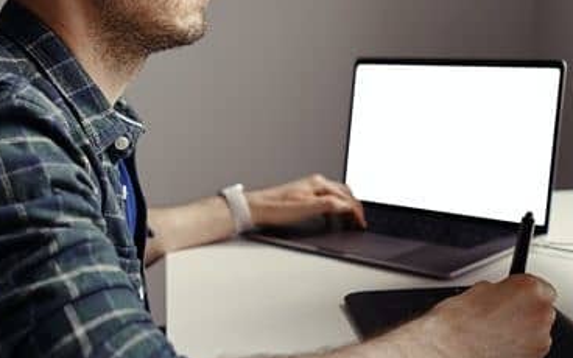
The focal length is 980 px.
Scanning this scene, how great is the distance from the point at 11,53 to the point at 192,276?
0.40 m

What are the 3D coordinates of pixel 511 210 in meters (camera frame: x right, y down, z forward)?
(0.30, 0.04, 1.34)

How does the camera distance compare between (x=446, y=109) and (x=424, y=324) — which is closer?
(x=424, y=324)

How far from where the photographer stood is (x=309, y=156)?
2454 mm

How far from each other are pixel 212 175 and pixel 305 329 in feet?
4.80

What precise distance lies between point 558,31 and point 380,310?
143cm

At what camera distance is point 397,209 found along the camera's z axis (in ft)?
4.77

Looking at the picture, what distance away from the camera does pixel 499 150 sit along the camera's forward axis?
1351 mm

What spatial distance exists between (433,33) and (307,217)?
1.14m

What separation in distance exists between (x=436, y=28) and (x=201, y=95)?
0.59 metres

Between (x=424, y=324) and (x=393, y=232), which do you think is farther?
(x=393, y=232)

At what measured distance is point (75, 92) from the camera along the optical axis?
3.06 feet

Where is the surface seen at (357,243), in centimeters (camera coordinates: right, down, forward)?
(9, 8, 131)

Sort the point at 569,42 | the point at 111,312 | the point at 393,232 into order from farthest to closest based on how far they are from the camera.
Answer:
the point at 569,42 > the point at 393,232 > the point at 111,312

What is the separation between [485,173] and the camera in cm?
136

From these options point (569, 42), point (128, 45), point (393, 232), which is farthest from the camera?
point (569, 42)

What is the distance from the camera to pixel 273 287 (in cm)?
115

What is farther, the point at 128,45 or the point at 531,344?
the point at 128,45

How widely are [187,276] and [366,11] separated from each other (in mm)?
1358

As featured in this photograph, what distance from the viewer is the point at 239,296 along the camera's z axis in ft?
3.65

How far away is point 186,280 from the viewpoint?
3.86 ft

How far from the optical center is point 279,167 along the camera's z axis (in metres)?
2.45

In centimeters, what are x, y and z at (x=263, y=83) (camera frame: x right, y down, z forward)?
(-6, -24, 241)
